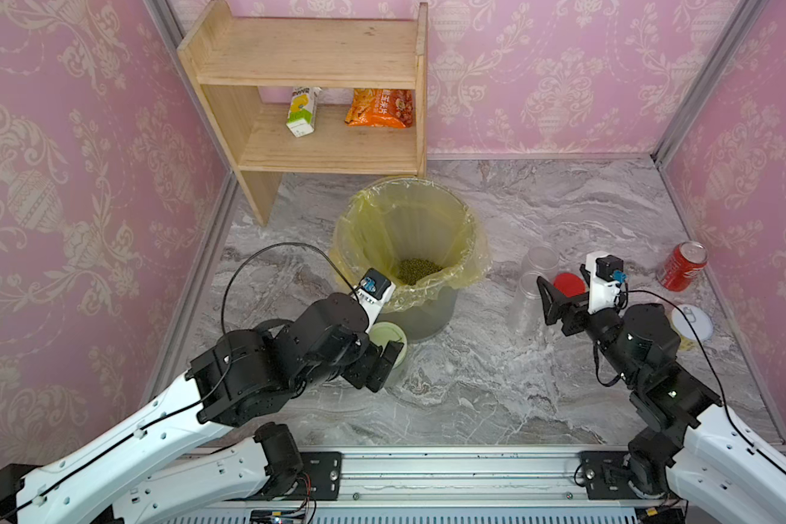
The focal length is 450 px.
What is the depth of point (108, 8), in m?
0.793
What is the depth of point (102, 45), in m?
0.776
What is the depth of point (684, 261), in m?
0.900
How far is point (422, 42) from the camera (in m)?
0.731
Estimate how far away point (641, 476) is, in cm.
66.4
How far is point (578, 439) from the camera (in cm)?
79.2
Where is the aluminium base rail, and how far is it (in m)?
(458, 495), 0.744 m
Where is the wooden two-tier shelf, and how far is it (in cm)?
(286, 96), 99.0 cm
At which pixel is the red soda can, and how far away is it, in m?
(686, 260), 0.901 m
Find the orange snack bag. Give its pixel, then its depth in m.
(370, 108), 0.966 m
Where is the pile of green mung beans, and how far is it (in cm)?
(413, 269), 98.6 cm
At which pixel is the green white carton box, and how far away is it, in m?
(301, 120), 0.945 m
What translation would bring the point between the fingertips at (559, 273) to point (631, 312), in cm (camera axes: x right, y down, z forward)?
4.1, 2.4, -18.3
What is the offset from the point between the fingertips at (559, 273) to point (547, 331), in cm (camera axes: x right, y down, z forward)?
1.6, 14.1, 13.1
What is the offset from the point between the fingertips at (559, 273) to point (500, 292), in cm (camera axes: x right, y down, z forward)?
-7.1, 7.3, 18.7
